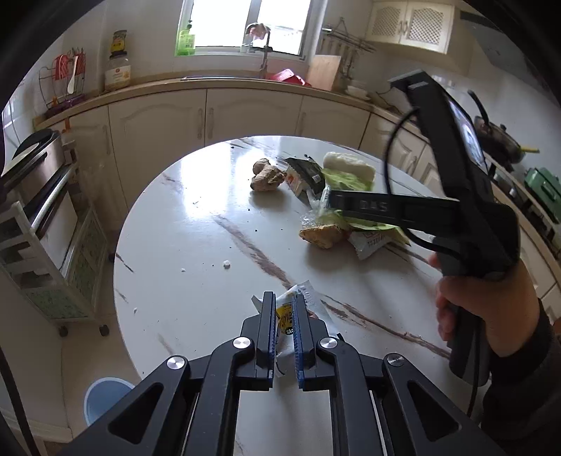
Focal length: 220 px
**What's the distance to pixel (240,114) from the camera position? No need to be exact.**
It's about 82 cm away.

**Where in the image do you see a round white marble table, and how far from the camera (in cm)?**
(196,225), 21 cm

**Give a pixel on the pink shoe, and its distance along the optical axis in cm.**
This photo doesn't show any pink shoe.

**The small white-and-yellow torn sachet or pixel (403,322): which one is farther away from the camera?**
Pixel (403,322), I'd say.

